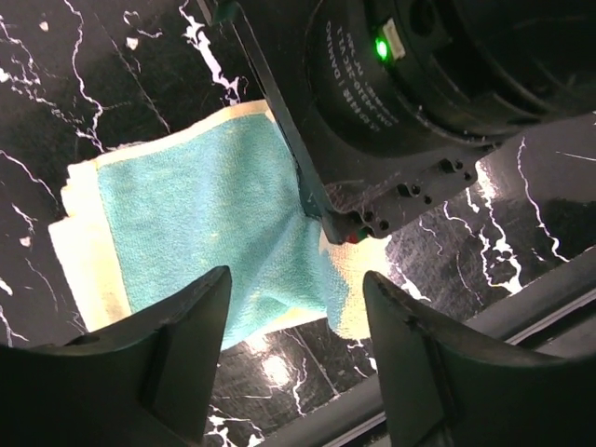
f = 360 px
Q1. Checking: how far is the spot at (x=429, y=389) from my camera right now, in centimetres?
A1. ~6.9cm.

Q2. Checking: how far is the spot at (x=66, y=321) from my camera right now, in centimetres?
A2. ~23.1cm.

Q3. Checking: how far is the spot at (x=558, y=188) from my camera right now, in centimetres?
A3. ~23.1cm.

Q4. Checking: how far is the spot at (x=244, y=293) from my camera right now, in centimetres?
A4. ~20.9cm.

